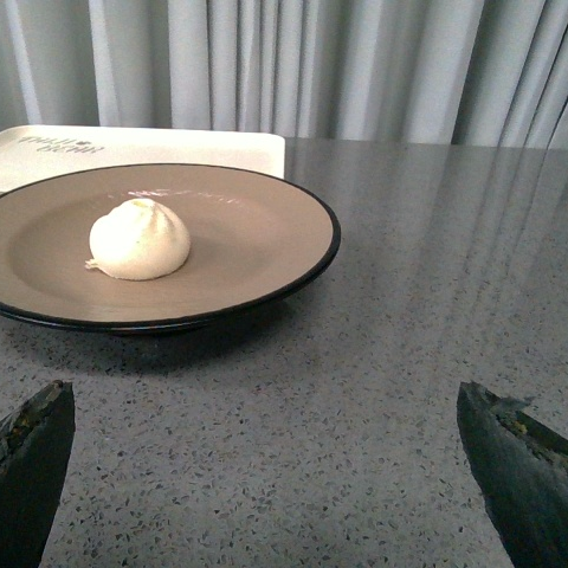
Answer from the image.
Which side border of the image, left or right, has more space between it and the bun near 141,239?
Right.

Suppose a camera move to centre the bun near 141,239 is too large. Which side of centre will the bun near 141,239 end up on, left or right?
Right.

